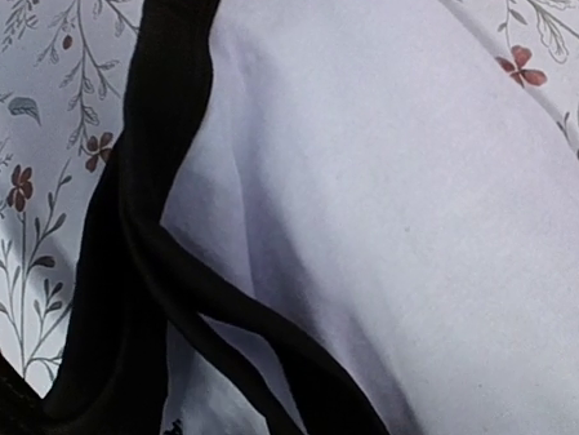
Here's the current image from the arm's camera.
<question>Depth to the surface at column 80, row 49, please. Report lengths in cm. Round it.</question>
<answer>About 16 cm.</answer>
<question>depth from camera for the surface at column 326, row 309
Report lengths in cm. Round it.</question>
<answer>About 10 cm.</answer>
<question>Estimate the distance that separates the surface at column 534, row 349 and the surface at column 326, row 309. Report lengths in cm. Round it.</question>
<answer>About 5 cm.</answer>
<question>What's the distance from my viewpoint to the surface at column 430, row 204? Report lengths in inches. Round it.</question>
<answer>About 4 in.</answer>
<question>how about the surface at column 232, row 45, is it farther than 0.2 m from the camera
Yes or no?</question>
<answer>No.</answer>
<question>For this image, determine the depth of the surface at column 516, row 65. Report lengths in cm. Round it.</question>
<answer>About 10 cm.</answer>
